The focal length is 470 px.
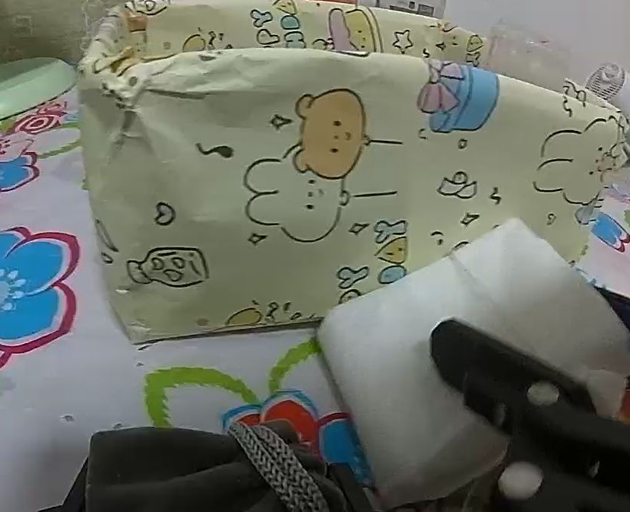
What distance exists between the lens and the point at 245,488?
0.08m

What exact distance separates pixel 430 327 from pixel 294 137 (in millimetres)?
73

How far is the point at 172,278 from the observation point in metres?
0.13

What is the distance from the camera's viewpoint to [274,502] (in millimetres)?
81

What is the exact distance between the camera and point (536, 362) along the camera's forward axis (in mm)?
102

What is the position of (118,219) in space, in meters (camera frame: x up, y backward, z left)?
(0.011, -0.116, 0.051)

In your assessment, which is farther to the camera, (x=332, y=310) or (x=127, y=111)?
(x=332, y=310)

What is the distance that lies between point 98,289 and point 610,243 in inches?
12.34

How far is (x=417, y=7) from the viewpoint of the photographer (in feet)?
1.48

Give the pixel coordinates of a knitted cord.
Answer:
(297,491)

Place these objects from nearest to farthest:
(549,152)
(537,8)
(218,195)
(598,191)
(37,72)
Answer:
(218,195) → (549,152) → (598,191) → (37,72) → (537,8)

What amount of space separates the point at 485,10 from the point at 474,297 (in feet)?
2.14

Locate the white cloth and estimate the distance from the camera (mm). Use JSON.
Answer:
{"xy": [403, 386], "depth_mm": 134}

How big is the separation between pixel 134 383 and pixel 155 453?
0.199 feet

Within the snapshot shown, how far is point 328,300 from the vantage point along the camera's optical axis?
6.28 inches

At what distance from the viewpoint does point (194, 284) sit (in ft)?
0.44

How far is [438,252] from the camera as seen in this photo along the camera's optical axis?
0.16 meters

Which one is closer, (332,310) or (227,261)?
(227,261)

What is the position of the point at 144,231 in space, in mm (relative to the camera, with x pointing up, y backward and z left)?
(7, -118, 44)
